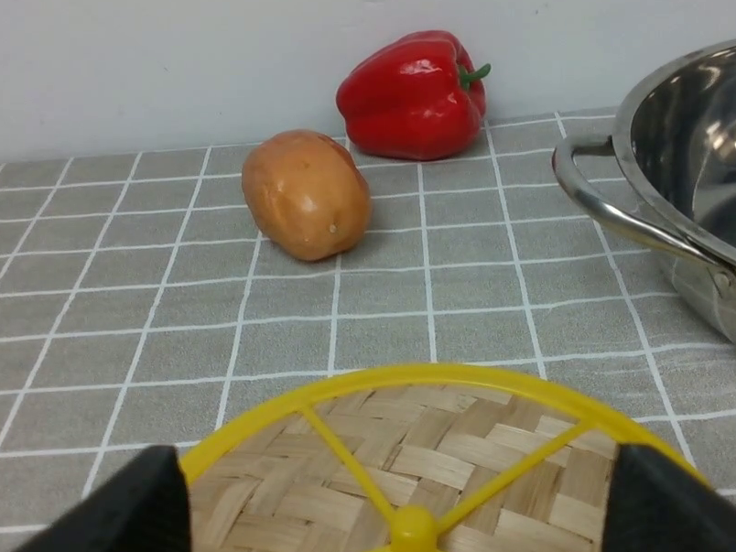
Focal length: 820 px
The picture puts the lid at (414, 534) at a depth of 25.2 centimetres.
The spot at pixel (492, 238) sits 43.8 centimetres from the camera.
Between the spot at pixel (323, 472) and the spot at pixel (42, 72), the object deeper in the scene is the spot at pixel (42, 72).
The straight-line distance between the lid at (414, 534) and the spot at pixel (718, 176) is 27.8 centimetres.
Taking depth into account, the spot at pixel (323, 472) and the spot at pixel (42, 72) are 37.6 centimetres apart.
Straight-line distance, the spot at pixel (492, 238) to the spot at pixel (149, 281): 18.2 centimetres.
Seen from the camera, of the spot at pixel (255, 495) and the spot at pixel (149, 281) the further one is the spot at pixel (149, 281).
